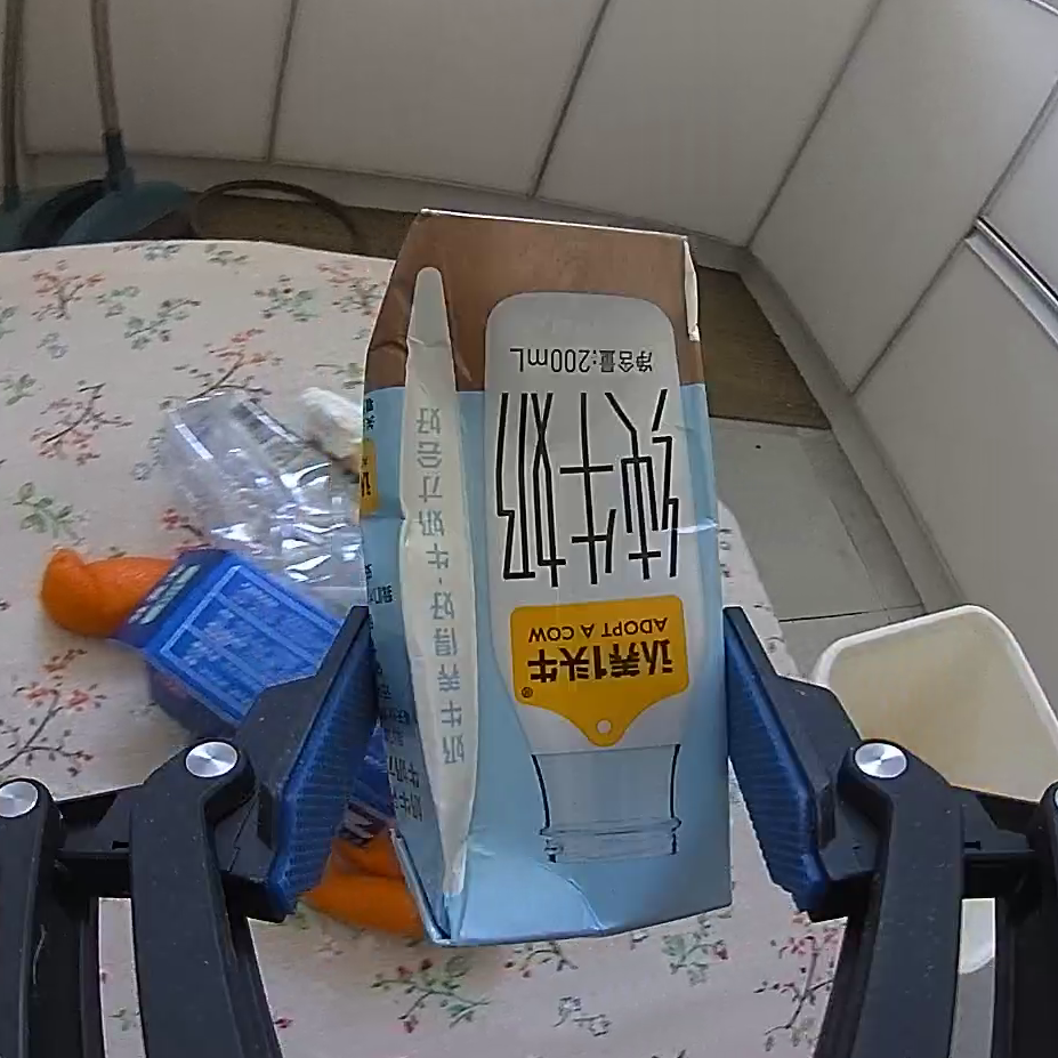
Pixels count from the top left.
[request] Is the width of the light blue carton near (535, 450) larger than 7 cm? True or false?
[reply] false
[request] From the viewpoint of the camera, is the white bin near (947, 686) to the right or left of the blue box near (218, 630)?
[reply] right
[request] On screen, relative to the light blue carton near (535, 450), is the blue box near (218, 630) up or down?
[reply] down
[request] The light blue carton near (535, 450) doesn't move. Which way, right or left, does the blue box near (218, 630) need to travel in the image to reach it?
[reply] right
